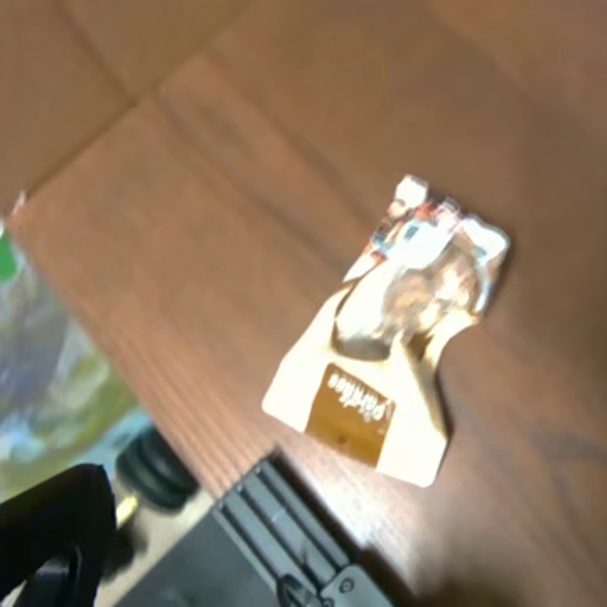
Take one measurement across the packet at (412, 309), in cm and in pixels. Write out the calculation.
Actual size ~ 21.6 cm
Endpoints: (342, 451), (462, 211)
Apparent size = sqrt((462 - 342)**2 + (451 - 211)**2) = 268 px
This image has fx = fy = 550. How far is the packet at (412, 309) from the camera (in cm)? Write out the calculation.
Distance from the camera = focal length * actual size / apparent size = 550 * 21.6 / 268 = 44.3 cm
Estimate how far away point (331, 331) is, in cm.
46.2
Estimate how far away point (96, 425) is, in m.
1.031
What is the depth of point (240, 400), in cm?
46.7
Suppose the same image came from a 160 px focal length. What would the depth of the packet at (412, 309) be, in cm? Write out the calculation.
Distance from the camera = focal length * actual size / apparent size = 160 * 21.6 / 268 = 12.9 cm
